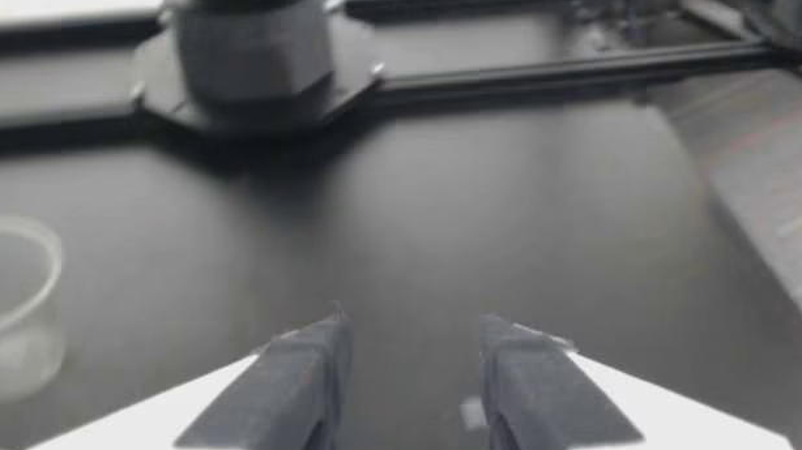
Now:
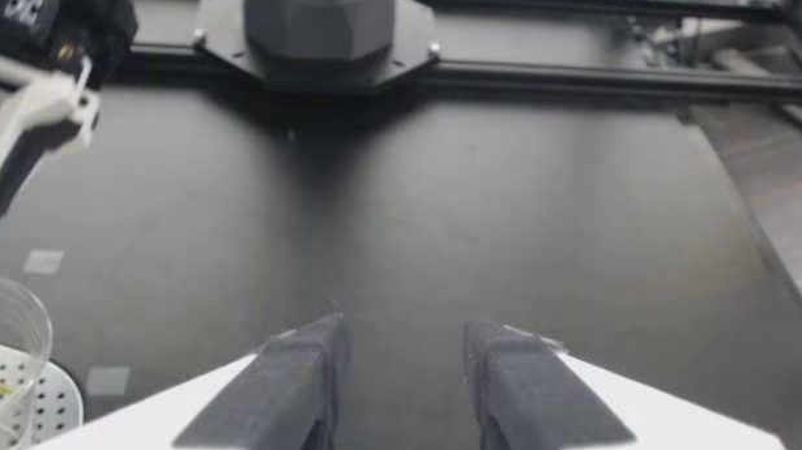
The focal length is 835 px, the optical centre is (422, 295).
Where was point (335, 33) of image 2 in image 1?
[273, 70]
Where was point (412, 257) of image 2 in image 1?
[381, 294]
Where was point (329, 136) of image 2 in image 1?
[283, 176]
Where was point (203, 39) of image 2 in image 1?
[141, 96]
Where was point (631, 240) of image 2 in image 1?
[603, 240]
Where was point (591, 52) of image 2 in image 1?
[540, 45]
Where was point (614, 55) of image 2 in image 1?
[563, 45]
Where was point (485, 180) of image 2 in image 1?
[447, 199]
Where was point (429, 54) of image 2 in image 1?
[372, 76]
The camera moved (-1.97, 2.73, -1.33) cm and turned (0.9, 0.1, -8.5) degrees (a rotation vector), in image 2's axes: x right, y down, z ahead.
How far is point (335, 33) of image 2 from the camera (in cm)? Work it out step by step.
Same point in image 1: (273, 70)
Lens distortion: small
Without the rotation = (273, 70) rotated by (-0.9, -0.1, 8.5) degrees = (306, 64)
Disparity in y = 64 - 33 = 31 px
Pixels from centre = 64 - 295 = -231 px
Depth = (focal length * move down - pixels from centre * move ahead) / disparity = (835 * 2.73 - (-231) * (-1.33)) / 31 = (2279.55 - 307.23) / 31 = 1972.32 / 31 = 63.6 cm
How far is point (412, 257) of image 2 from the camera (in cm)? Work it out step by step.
Same point in image 1: (381, 294)
Lens distortion: small
Without the rotation = (381, 294) rotated by (-0.9, -0.1, 8.5) degrees = (379, 301)
Disparity in y = 301 - 257 = 44 px
Pixels from centre = 301 - 295 = 6 px
Depth = (focal length * move down - pixels from centre * move ahead) / disparity = (835 * 2.73 - 6 * (-1.33)) / 44 = (2279.55 - (-7.98)) / 44 = 2287.53 / 44 = 52.0 cm
